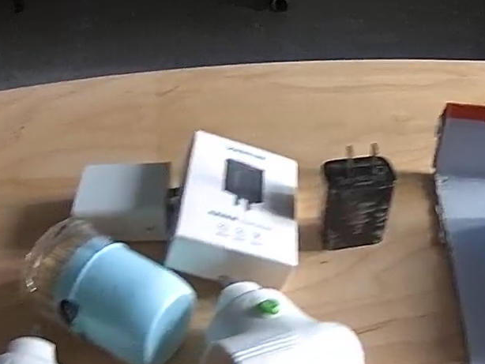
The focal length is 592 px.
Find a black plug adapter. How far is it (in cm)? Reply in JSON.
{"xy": [358, 203], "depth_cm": 28.8}
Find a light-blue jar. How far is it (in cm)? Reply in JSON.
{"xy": [116, 292], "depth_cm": 22.9}
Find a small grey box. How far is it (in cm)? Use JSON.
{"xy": [120, 201], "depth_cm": 28.6}
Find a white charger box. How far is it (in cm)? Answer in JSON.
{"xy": [235, 209], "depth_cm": 27.6}
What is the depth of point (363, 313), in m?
0.285
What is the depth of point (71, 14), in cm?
120.9
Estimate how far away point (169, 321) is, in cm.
23.9
